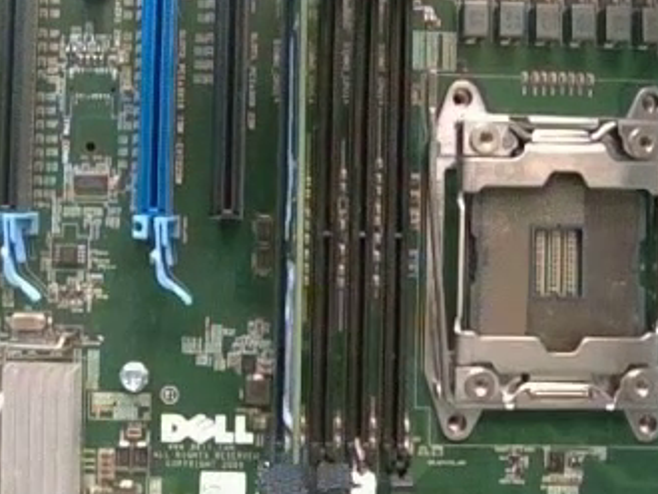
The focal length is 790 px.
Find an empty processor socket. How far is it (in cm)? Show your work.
Location: (553, 251)
Endpoints: (559, 118), (559, 409)
Apparent size = 409 - 118 = 291 px
Physical size ≈ 8.4 cm
Depth = focal length * physical size / apparent size = 790 * 8.4 / 291 = 22.8 cm
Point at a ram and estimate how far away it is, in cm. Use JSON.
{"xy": [288, 212], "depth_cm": 22.5}
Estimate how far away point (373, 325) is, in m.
0.225
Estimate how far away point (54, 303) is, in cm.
22.6
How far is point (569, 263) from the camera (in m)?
0.227
